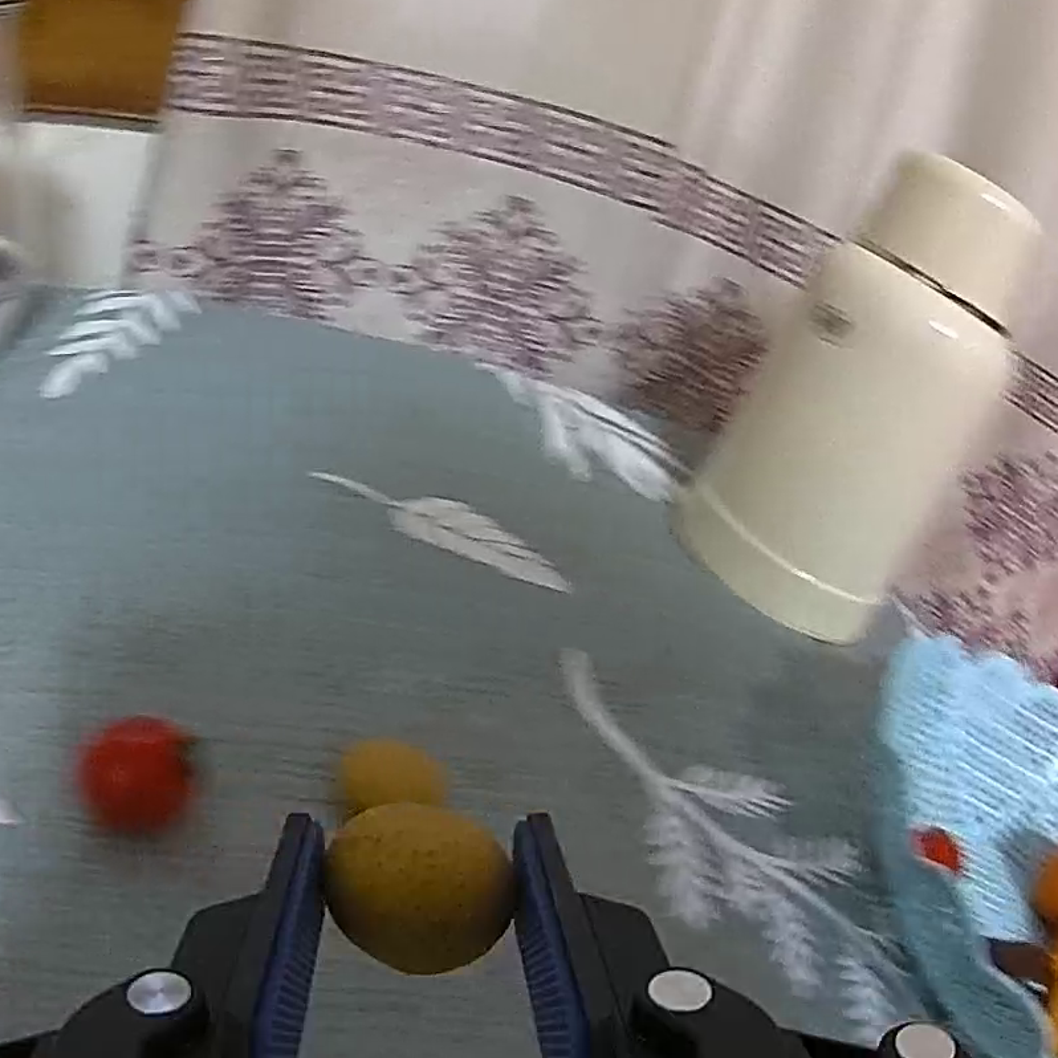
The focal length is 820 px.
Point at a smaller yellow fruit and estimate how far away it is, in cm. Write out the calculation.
Position in the image: (389, 773)
Edges: (335, 785), (441, 766)
Apparent size = sqrt((441 - 335)^2 + (785 - 766)^2) = 108 px
Real size: about 2.8 cm
Depth = focal length * real size / apparent size = 820 * 2.8 / 108 = 21.3 cm
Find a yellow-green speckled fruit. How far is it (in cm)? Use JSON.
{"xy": [418, 890], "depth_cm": 10.9}
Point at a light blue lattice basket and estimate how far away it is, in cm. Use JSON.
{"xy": [992, 724], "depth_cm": 29.4}
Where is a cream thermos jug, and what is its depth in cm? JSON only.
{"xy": [859, 406], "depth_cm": 32.0}
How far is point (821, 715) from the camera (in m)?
0.32
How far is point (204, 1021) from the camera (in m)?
0.07
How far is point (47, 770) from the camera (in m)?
0.19
